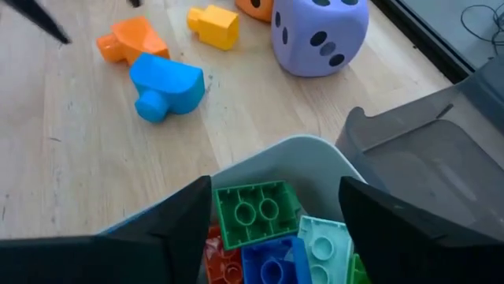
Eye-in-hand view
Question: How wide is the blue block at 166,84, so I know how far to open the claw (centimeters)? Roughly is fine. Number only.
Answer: 6

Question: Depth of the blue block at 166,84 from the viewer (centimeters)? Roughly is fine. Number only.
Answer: 22

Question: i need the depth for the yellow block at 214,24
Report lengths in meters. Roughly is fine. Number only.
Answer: 0.28

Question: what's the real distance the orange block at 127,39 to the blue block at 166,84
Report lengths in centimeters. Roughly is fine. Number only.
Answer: 8

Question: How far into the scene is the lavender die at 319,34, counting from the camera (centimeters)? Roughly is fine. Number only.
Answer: 24

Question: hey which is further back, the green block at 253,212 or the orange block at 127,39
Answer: orange block

